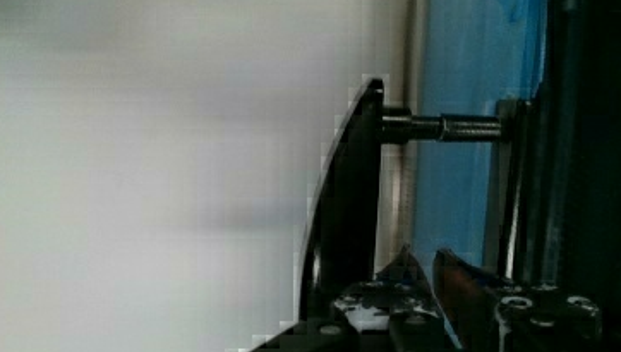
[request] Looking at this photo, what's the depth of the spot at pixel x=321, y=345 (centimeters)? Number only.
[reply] 10.9
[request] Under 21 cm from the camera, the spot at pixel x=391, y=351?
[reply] yes
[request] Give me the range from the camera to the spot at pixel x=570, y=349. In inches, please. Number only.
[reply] 3.8
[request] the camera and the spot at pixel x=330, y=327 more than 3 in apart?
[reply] yes
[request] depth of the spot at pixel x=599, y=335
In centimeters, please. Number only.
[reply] 10.7
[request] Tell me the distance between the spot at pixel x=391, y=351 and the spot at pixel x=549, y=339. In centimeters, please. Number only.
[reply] 3.2
